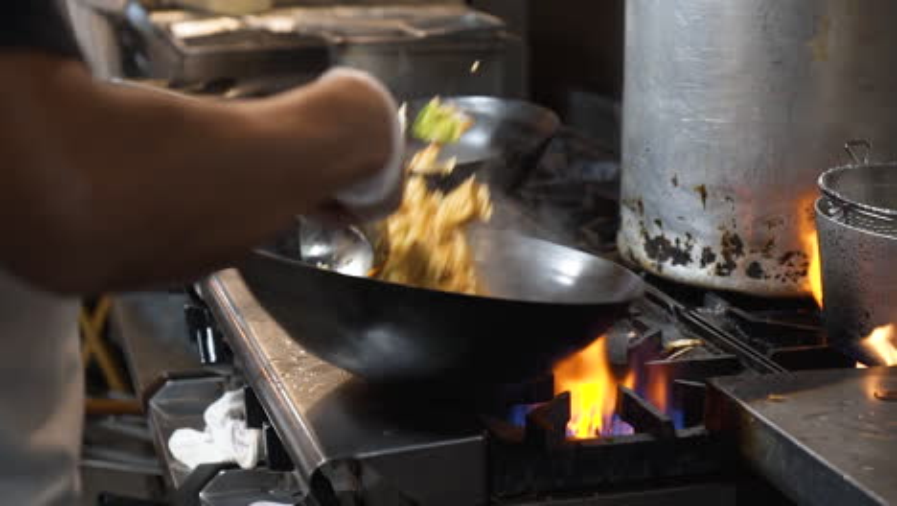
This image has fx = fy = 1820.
> distance from camera to the black wok at (447, 322)?
1.56 meters.
> Next: overall length of the black wok at (447, 322).
Best guess, 0.32 meters.
> How far from the white cloth in hand at (390, 175) is the black wok at (447, 322)?
I'd say 0.18 meters.
